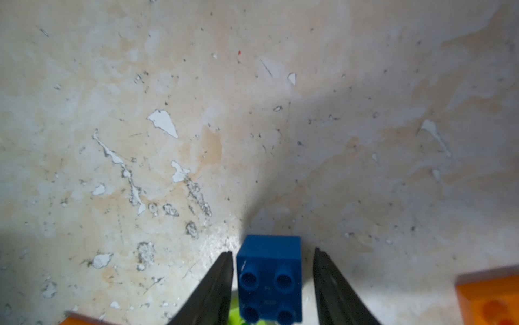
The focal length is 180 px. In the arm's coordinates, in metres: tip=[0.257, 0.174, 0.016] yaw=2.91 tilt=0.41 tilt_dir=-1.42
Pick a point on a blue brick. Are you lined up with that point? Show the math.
Blue brick: at (269, 255)
Going straight down, the gripper lands at: (267, 262)
Gap right in the picture ≈ 0.003 m
Gap up in the picture ≈ 0.010 m
Picture right, in the arm's axes = (cos(yaw), sin(yaw)) = (cos(2.91), sin(2.91)) = (-0.973, 0.230)
Picture up, in the arm's axes = (-sin(yaw), cos(yaw)) = (-0.230, -0.973)
Move = gap right × picture right + gap up × picture up = 0.003 × (-0.973, 0.230) + 0.010 × (-0.230, -0.973) = (-0.005, -0.009) m
Goal = tip + move = (0.257, 0.174) + (-0.005, -0.009) = (0.252, 0.165) m
Length of the move = √((-0.005)² + (-0.009)²) = 0.010 m
Lined up (within 0.02 m)? 0.010 < 0.02, so yes
